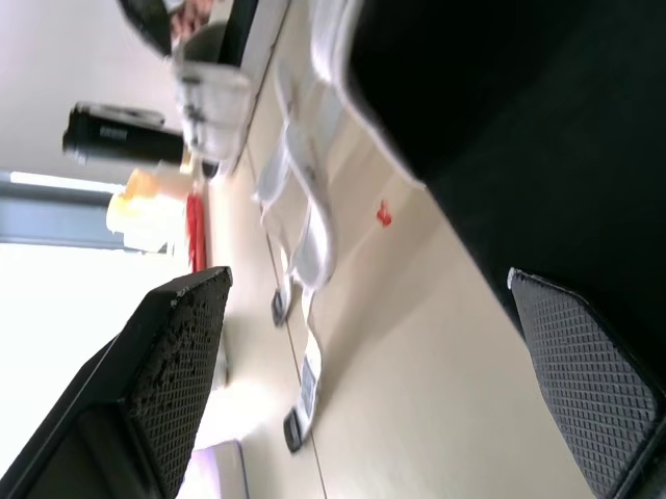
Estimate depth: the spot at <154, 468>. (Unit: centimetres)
The depth is 6.2 centimetres.

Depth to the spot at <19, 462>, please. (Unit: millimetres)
Looks like 50 millimetres.

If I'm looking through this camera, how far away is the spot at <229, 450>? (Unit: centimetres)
Maybe 37.9 centimetres.

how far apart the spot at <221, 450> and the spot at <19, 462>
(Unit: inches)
Looks like 14.5 inches.

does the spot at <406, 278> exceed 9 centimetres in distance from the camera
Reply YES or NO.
YES.

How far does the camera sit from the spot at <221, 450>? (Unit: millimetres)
376 millimetres, roughly.

